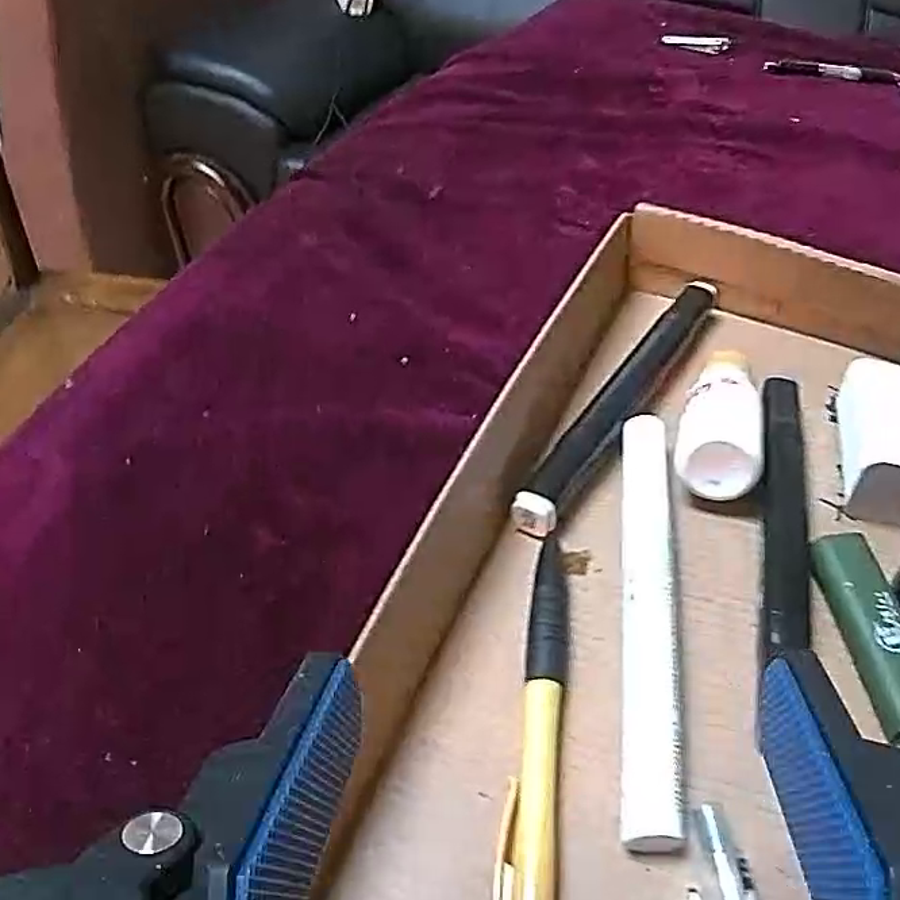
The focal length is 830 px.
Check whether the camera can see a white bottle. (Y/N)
Y
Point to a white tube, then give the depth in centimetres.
<650, 629>, 21.3 centimetres
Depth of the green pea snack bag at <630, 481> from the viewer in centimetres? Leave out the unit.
No green pea snack bag in this image
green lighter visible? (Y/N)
Y
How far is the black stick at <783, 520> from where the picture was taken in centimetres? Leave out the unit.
24.3
